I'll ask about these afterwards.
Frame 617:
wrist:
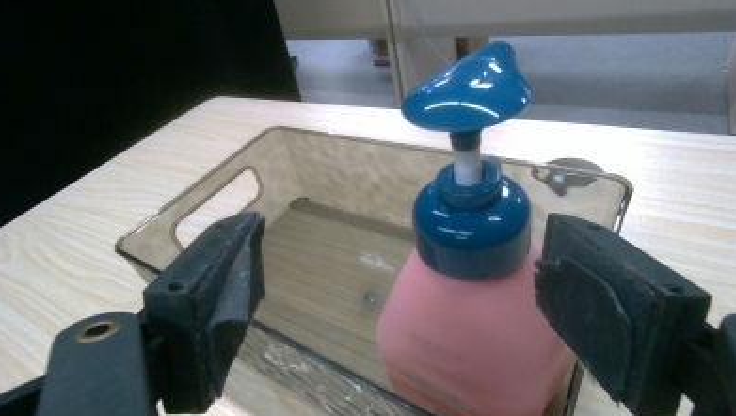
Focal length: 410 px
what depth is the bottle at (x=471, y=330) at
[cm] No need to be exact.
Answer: Estimated at 13 cm.
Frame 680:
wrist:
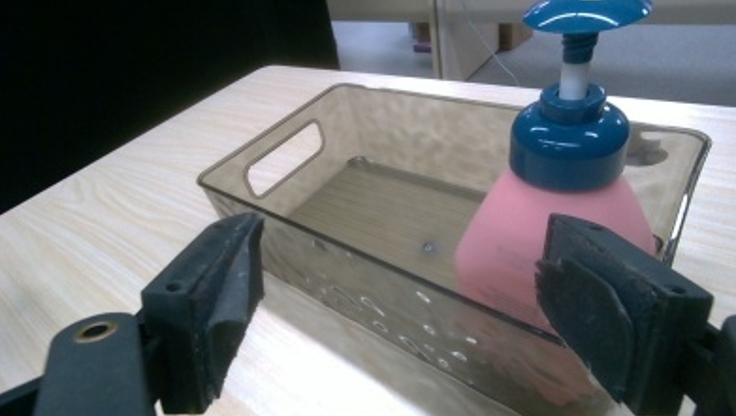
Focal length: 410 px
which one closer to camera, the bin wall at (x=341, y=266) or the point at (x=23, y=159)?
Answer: The bin wall at (x=341, y=266) sits closer.
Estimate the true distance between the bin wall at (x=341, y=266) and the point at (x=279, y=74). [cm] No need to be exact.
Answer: Estimated: 50 cm.
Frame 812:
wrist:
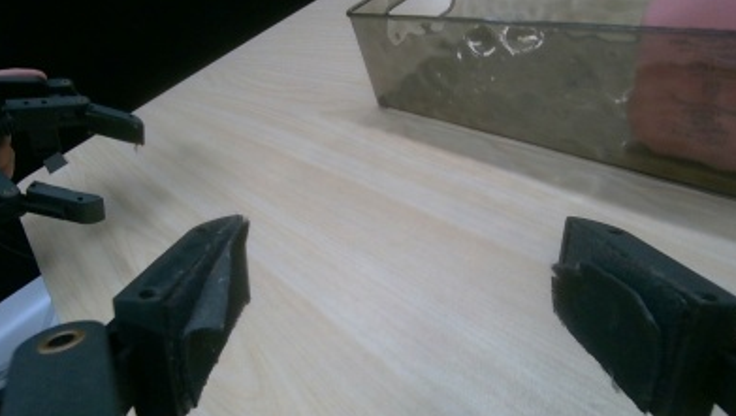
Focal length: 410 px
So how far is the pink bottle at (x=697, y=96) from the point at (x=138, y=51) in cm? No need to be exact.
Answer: 100 cm
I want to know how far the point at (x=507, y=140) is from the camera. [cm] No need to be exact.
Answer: It's roughly 26 cm from the lens.
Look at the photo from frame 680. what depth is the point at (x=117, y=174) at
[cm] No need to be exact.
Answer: Close to 47 cm.
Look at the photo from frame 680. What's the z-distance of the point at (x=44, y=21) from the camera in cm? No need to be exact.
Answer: Around 83 cm.
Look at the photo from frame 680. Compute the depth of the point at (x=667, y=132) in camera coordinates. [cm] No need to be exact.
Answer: The depth is 22 cm.
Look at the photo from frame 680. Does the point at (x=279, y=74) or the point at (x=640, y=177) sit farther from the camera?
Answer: Probably the point at (x=279, y=74).
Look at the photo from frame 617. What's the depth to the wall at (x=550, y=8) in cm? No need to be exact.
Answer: I'd estimate 136 cm.
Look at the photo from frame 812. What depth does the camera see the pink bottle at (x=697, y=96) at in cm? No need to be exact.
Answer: I'd estimate 17 cm.
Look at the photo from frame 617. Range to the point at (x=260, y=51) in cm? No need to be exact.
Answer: About 137 cm.
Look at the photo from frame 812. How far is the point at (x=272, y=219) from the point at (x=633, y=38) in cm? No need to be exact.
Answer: Roughly 22 cm in a straight line.
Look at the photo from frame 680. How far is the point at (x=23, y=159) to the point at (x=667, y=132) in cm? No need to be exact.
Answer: 107 cm or so.
